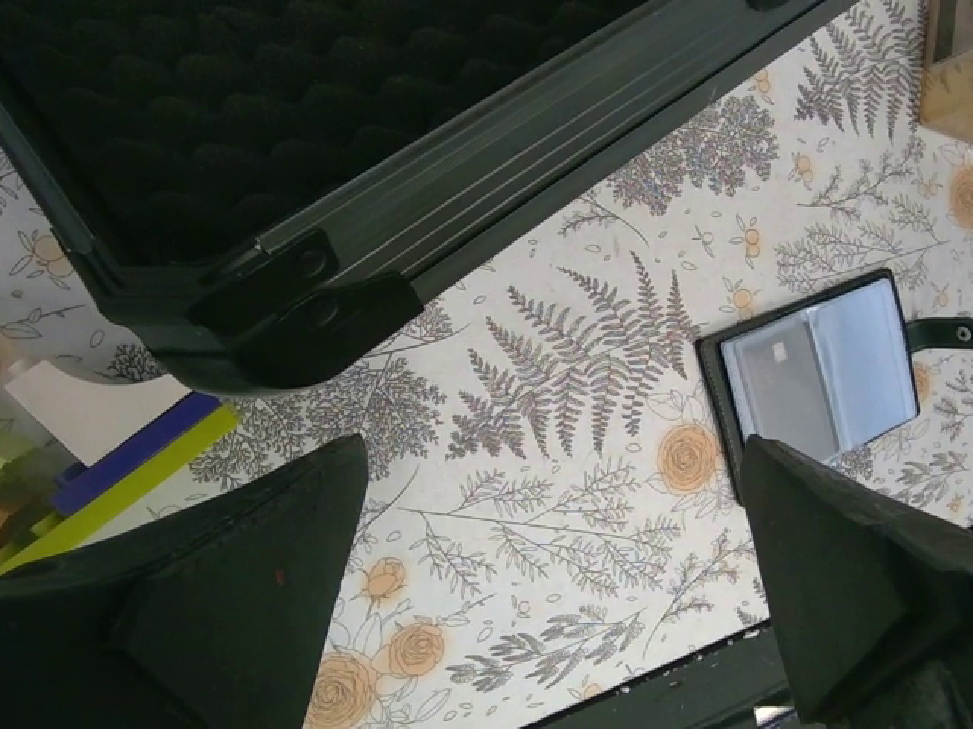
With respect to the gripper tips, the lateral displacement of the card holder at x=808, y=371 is 14.6cm to the right.
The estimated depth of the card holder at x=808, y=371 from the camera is 39.0cm.
